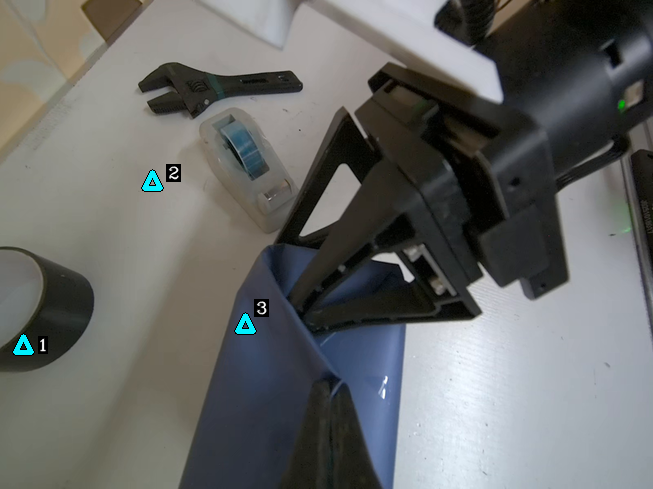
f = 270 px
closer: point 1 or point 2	Point 1
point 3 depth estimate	12.0 cm
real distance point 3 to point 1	20.1 cm
